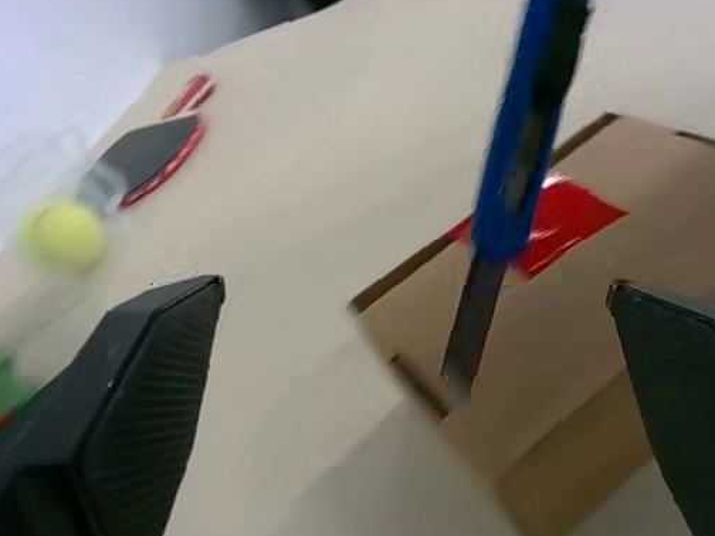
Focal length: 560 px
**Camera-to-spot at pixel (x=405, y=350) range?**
The depth is 7.3 inches.

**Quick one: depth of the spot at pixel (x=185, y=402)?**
Looks like 3.2 inches.

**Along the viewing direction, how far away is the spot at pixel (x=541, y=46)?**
Somewhere near 4.1 inches.

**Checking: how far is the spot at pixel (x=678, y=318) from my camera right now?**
The spot at pixel (x=678, y=318) sits about 3.1 inches away.

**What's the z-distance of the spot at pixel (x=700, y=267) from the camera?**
The depth is 6.5 inches.

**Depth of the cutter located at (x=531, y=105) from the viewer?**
About 4.1 inches from the camera.

